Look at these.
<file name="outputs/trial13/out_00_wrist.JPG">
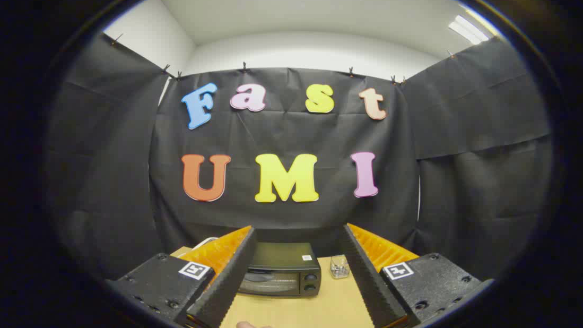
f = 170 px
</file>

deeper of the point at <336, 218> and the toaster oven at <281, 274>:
point at <336, 218>
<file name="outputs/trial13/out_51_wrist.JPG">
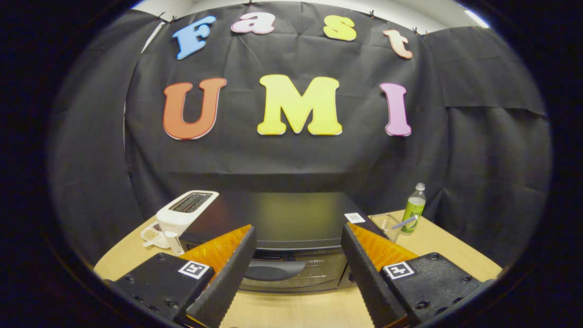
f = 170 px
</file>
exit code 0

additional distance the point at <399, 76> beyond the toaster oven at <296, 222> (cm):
39.9
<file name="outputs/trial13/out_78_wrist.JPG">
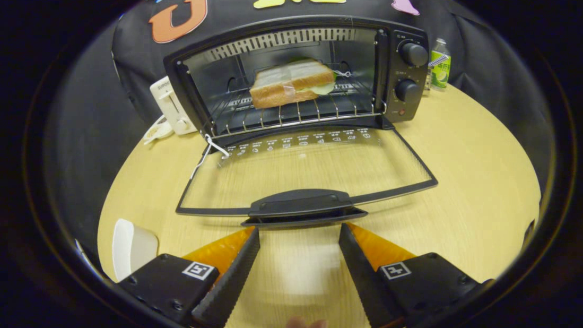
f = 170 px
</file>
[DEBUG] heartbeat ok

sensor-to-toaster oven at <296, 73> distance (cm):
19.6
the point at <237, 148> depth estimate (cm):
27.3
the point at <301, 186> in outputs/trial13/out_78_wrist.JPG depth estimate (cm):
20.3
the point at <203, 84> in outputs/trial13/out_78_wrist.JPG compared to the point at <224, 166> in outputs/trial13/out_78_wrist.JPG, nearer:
point at <203, 84> in outputs/trial13/out_78_wrist.JPG
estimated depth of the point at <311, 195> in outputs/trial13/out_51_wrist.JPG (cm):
40.5
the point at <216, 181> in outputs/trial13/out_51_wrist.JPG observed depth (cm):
66.2
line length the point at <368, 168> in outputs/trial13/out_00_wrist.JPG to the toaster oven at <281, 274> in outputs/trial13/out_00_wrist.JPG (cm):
82.3
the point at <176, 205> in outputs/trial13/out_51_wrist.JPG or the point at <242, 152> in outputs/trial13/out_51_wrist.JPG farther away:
point at <242, 152> in outputs/trial13/out_51_wrist.JPG
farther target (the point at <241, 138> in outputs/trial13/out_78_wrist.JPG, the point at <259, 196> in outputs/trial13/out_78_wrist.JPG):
point at <241, 138> in outputs/trial13/out_78_wrist.JPG
